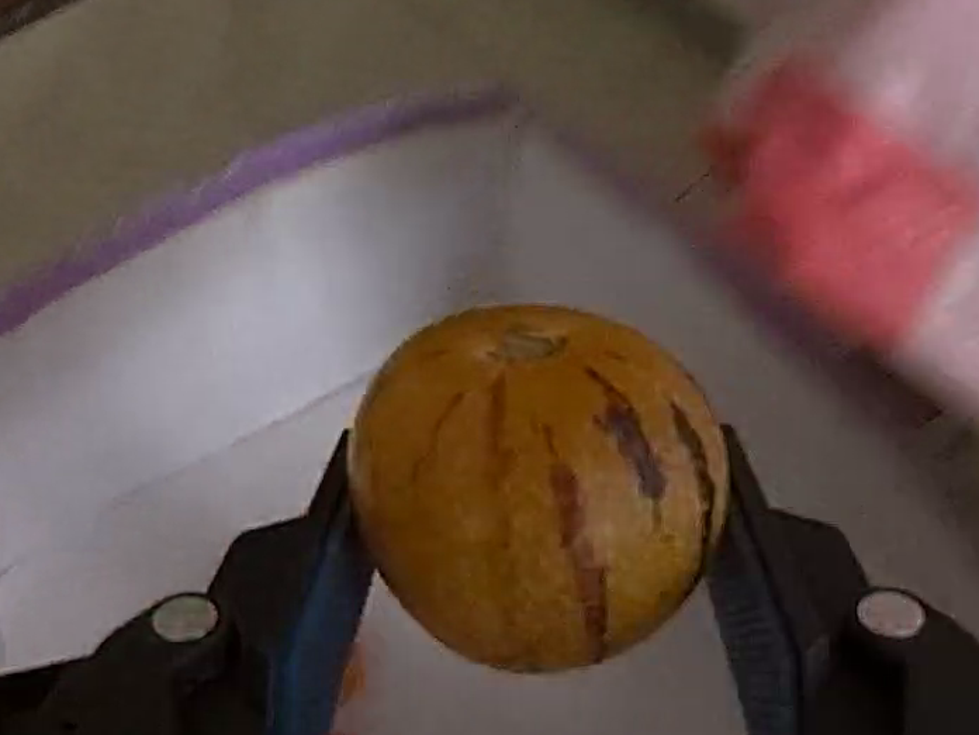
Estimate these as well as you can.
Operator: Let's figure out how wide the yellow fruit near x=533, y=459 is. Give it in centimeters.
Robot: 4.2 cm.
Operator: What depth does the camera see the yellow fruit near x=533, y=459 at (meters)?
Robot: 0.084 m.
